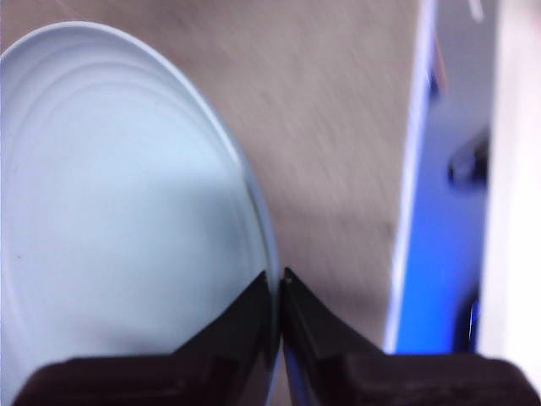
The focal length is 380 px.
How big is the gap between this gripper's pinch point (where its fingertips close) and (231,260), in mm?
34

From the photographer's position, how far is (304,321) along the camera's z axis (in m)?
0.092

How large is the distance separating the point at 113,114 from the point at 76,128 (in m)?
0.024

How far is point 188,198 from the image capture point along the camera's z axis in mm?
156

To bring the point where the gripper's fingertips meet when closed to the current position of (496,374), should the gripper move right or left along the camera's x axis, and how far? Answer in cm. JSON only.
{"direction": "right", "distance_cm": 3.0}

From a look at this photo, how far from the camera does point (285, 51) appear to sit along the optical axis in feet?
1.223

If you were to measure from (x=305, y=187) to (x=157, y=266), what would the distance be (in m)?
0.175

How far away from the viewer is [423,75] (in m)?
0.308

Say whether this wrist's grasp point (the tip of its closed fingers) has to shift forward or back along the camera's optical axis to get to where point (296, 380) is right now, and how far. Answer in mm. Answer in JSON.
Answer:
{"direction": "back", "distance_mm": 27}

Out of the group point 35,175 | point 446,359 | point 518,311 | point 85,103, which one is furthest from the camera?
point 518,311

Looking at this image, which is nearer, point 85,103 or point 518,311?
point 85,103

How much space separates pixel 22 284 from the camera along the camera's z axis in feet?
0.658

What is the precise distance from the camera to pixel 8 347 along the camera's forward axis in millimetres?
204

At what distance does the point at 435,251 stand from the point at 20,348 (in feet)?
0.833

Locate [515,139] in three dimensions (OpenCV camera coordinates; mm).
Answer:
(164, -44, 265)

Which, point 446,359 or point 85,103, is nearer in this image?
point 446,359

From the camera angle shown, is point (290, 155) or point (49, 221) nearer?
point (49, 221)

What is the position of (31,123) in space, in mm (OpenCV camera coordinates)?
(-116, -38, 183)

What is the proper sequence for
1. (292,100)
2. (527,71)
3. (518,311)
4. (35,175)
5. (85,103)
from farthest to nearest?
(292,100) → (527,71) → (518,311) → (35,175) → (85,103)

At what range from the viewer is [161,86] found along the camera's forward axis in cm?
15.3

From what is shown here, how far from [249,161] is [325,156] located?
71mm

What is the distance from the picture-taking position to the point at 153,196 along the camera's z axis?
0.163m

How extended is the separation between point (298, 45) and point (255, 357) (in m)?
0.336

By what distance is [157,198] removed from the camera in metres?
0.162

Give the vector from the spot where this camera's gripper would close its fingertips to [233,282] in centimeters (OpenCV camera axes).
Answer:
(-1.8, 0.2, 2.8)

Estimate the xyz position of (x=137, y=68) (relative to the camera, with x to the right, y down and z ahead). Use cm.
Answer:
(-5.6, -5.4, 15.5)
